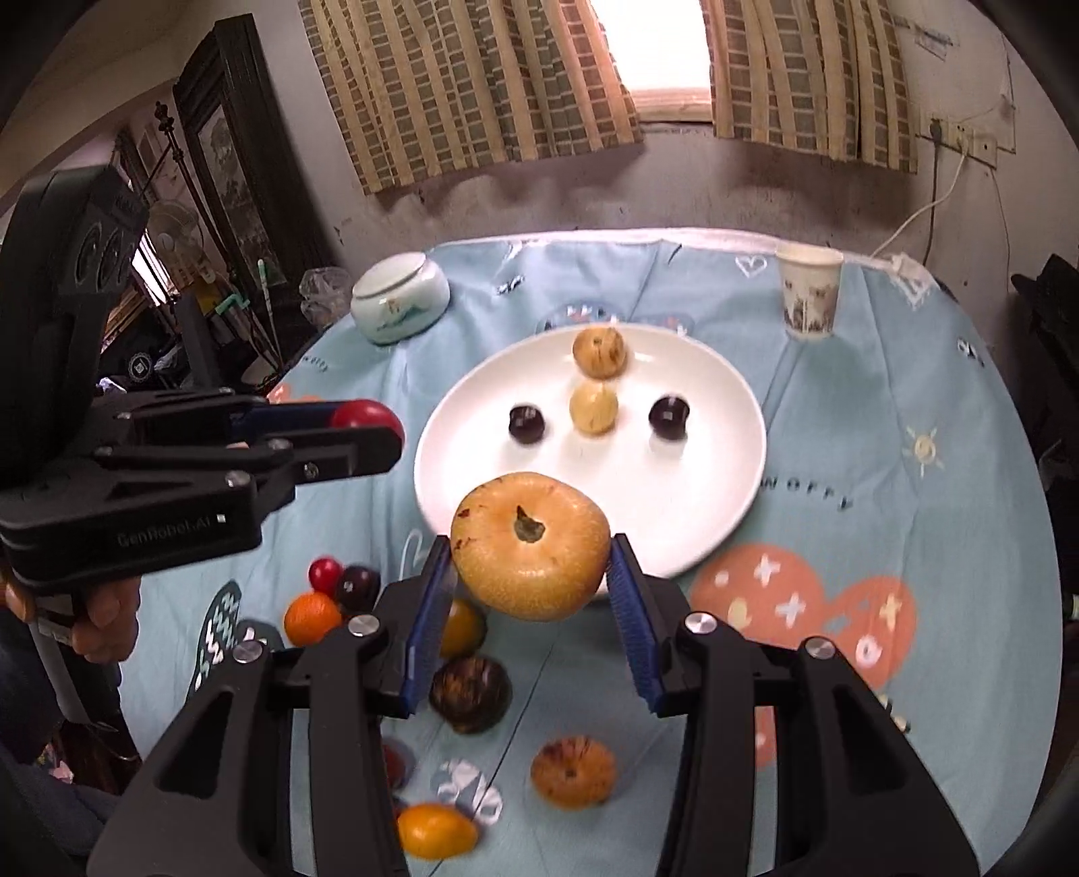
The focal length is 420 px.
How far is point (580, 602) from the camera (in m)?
0.10
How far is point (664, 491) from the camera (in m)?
0.27
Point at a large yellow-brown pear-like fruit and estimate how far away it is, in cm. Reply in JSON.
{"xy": [530, 552], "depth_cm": 10.3}
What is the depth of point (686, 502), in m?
0.26
